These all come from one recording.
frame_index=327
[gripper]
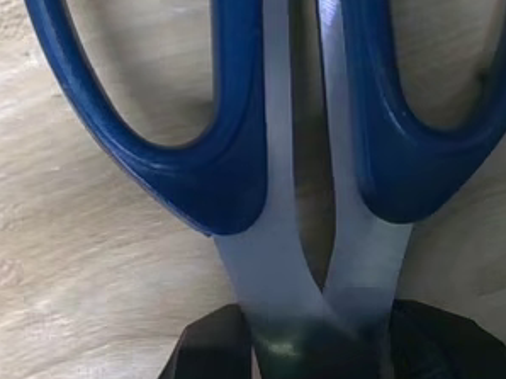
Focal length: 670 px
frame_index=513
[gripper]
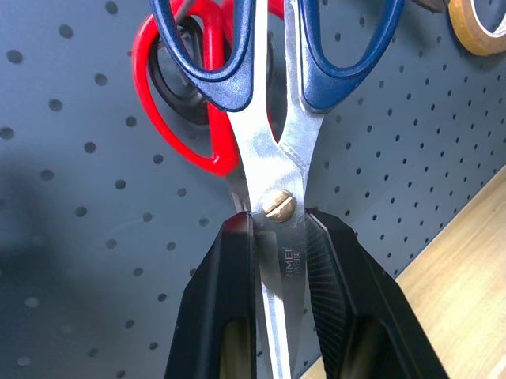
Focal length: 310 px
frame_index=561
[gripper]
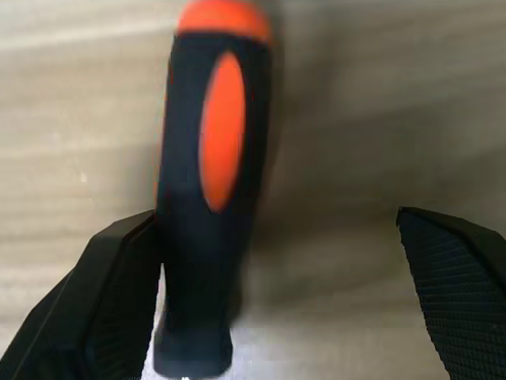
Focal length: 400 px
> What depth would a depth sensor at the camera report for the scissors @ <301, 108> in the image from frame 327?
Close to 9.5 cm.
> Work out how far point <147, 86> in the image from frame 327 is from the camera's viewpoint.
I'd estimate 10.5 cm.
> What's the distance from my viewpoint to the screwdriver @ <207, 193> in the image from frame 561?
I'd say 9.0 cm.
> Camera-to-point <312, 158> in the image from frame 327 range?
About 9.5 cm.
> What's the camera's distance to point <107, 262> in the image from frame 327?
The camera is 10.7 cm from point <107, 262> in the image from frame 327.
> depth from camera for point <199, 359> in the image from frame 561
That's 10.0 cm.
